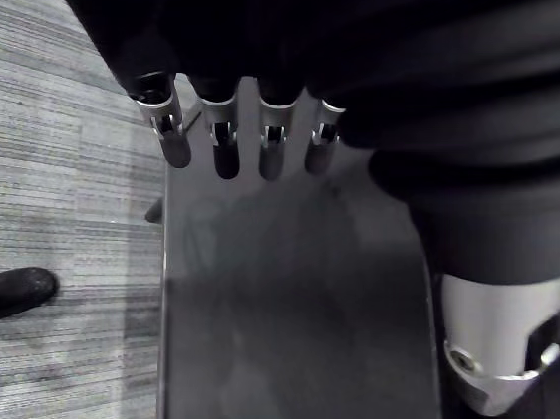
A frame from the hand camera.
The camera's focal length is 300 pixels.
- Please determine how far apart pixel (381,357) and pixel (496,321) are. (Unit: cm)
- 4.4 cm
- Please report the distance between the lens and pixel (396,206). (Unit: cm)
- 11.2 cm
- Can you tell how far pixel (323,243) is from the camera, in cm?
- 13.6 cm
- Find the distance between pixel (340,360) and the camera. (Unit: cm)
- 12.1 cm
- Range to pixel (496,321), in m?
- 0.075 m
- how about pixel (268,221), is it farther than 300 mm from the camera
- nope
